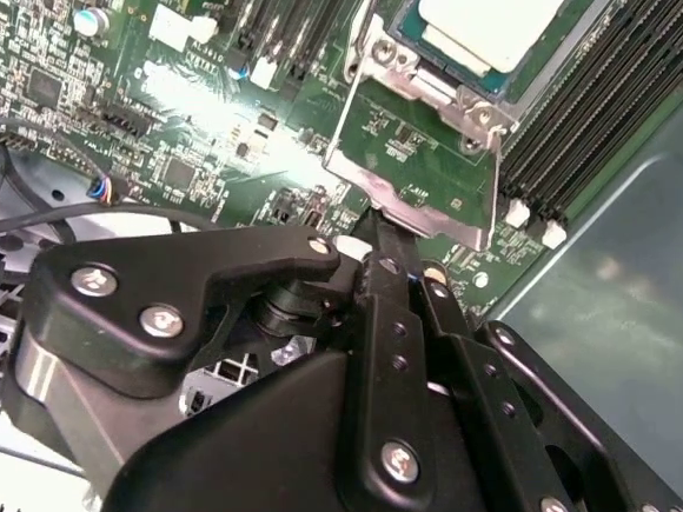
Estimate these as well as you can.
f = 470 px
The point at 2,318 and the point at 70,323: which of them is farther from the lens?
point at 2,318

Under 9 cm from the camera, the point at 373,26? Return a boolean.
false

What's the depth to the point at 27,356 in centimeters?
6.9

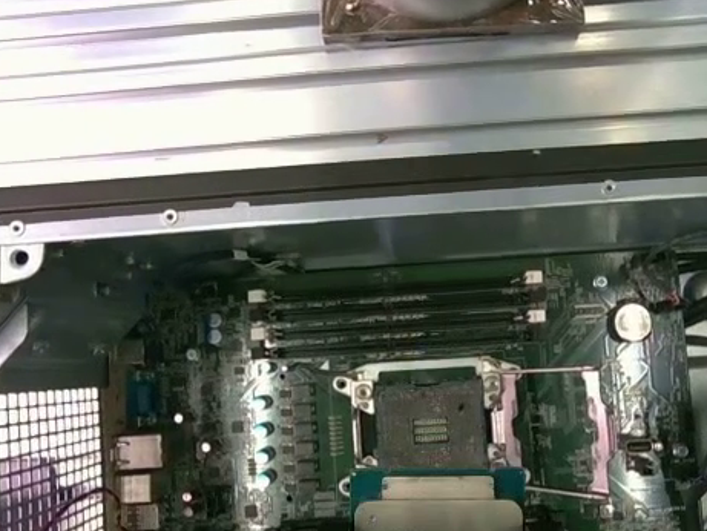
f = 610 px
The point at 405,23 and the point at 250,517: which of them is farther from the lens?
point at 405,23

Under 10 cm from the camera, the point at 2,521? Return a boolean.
false

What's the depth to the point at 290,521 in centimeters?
32.0

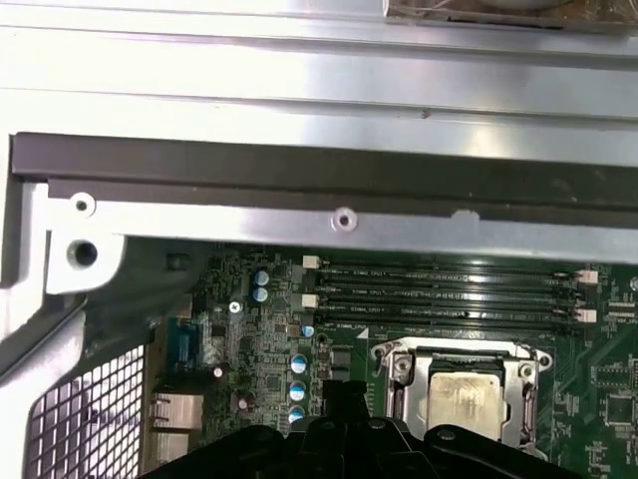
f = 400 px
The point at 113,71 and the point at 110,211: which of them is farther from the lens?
point at 113,71

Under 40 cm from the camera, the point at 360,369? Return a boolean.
true

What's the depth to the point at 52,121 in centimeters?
24.6

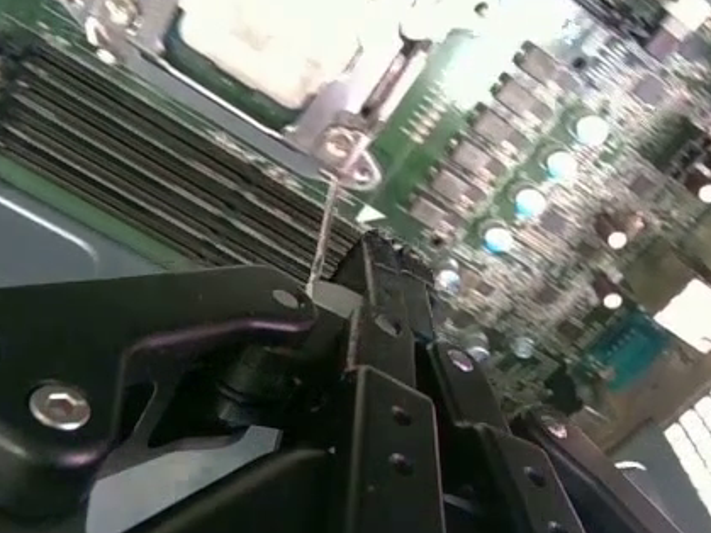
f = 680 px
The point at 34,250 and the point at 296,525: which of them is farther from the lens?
point at 34,250

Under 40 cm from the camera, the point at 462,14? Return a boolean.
true

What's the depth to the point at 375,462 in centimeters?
7.9

